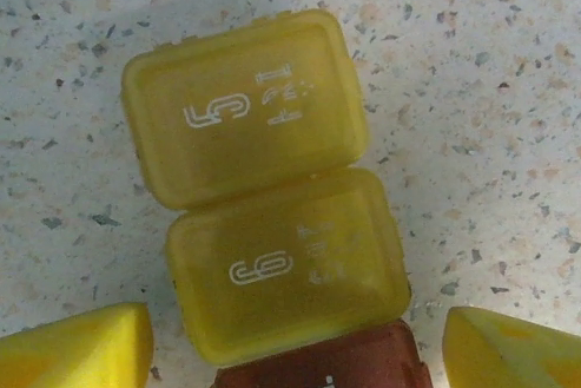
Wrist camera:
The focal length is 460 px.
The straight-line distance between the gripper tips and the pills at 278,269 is 1.9 cm.
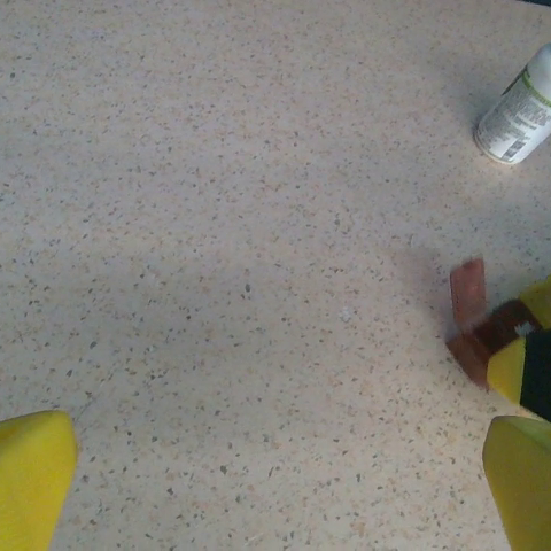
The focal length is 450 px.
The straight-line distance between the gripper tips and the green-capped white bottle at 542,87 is 34.5 cm.
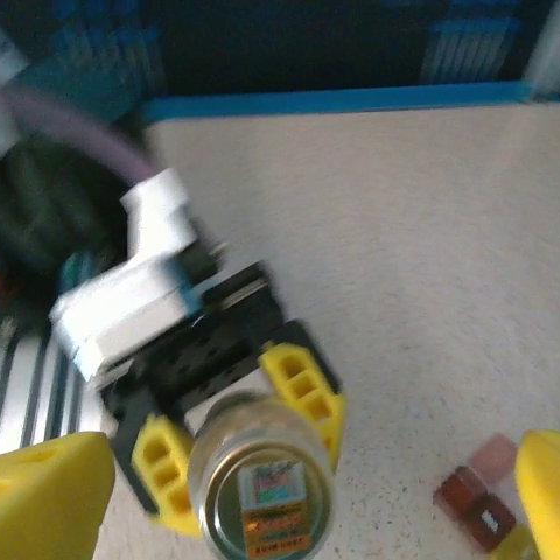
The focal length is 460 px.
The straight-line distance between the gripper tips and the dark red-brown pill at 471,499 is 33.0 cm.
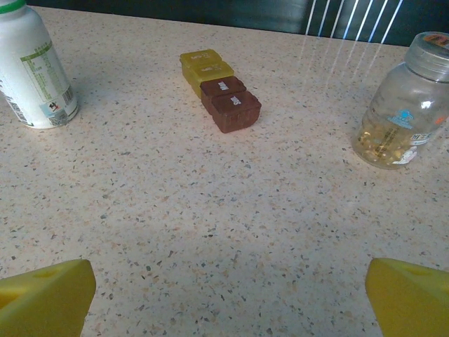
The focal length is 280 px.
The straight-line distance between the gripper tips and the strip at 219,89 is 19.7 cm.
